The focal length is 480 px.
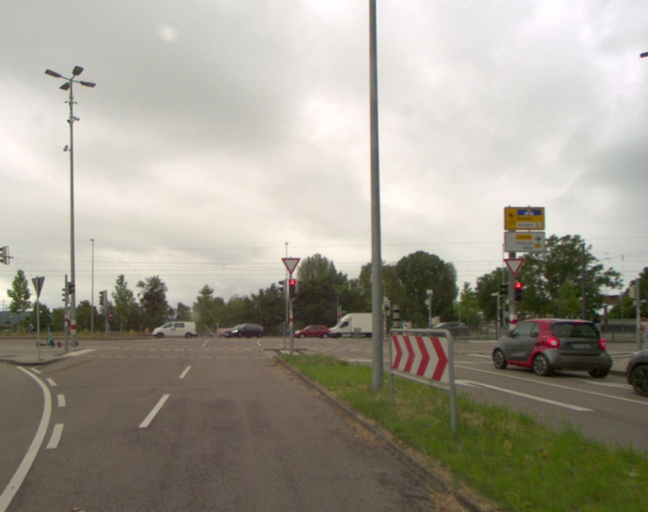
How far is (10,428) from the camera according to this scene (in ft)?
21.4

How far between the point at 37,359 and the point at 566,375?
59.3 feet

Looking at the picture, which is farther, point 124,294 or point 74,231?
point 124,294

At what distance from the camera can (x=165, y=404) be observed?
8.64m

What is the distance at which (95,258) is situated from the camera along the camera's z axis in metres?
56.4

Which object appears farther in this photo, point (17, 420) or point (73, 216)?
point (73, 216)

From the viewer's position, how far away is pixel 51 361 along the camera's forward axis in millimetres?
15689

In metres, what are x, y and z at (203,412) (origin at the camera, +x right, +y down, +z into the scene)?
(-2.18, 2.76, 7.97)

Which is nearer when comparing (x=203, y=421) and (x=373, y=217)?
(x=203, y=421)

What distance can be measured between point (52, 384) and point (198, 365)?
5.61 m

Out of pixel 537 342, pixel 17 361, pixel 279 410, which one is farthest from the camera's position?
pixel 17 361

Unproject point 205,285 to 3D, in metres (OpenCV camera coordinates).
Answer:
(-16.05, 3.82, 61.61)

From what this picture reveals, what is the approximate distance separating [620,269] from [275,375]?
3390 inches

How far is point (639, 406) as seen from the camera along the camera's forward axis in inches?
384

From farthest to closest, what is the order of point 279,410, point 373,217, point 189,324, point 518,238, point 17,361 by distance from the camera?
point 189,324, point 518,238, point 17,361, point 373,217, point 279,410

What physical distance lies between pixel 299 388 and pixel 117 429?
4.96 m

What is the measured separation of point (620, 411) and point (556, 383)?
3.57m

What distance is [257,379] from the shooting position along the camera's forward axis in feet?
40.5

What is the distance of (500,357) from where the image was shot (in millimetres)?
15406

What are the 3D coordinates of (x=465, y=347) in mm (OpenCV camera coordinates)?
(7154, 5065, 27518)

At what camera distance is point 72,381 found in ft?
38.2

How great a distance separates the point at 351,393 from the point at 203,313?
181 ft

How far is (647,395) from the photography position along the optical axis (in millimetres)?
10281
